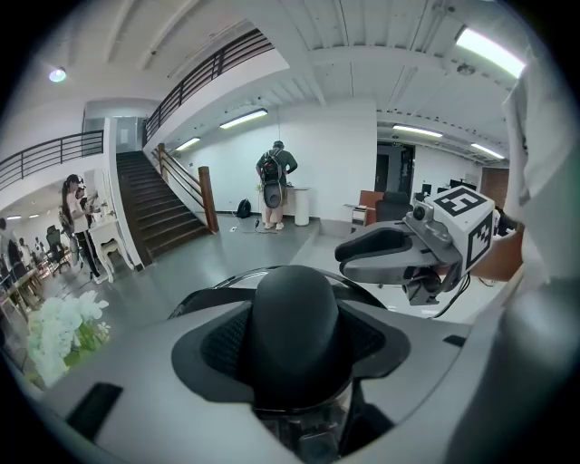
Which of the two, pixel (216, 198) or pixel (309, 246), is further from the camera?
Answer:
Pixel (216, 198), it's more distant.
Give the depth of pixel (208, 179) relative to the camera. Give it in m.
Answer:
It's about 2.23 m away.
Can you tell how far pixel (367, 138) is from the camera in m?
Answer:
It's roughly 2.08 m from the lens.
Let me know the depth of pixel (269, 167). Give it in m.
Answer:
2.02 m from the camera.
Find the distance between pixel (309, 246) and pixel (269, 167). Give it in m.
Answer:
Around 1.44 m.
What is the distance between the camera and pixel (363, 134) in m?
Answer:
About 2.08 m from the camera.
